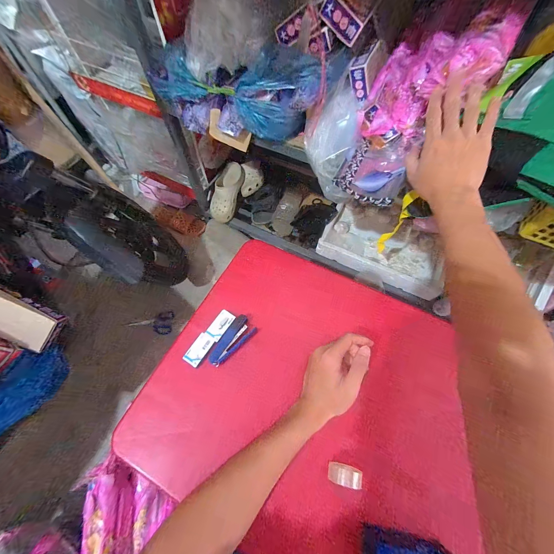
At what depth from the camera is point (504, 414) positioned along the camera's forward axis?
25.5 cm

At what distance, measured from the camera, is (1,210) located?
1.755 ft

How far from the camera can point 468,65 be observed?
0.356 metres

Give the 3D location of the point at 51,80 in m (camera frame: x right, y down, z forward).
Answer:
(-0.933, -0.814, 1.006)

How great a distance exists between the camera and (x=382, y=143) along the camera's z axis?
1.706ft

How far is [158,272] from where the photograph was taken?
965 mm

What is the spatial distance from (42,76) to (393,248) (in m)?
1.559

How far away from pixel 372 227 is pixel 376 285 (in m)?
0.247

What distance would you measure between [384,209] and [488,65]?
564 mm

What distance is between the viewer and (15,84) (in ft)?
3.142

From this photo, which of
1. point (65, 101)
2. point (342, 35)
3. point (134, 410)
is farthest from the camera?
point (65, 101)

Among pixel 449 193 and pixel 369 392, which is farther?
pixel 369 392

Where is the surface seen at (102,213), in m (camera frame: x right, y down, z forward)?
(-0.563, -0.206, 0.784)

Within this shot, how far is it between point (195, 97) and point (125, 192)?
0.955 metres

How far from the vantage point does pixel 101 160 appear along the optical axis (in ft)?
4.073

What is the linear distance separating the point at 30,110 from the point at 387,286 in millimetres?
1607

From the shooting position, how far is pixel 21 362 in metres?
0.524

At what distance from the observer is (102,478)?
58.6 cm

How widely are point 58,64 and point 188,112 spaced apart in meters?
0.684

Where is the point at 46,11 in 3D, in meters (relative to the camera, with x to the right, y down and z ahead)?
(-0.698, -0.804, 0.736)

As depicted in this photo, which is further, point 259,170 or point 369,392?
point 259,170

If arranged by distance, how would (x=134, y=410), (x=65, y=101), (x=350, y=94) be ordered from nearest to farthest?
(x=134, y=410) < (x=350, y=94) < (x=65, y=101)

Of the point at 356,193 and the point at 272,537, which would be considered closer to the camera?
the point at 272,537
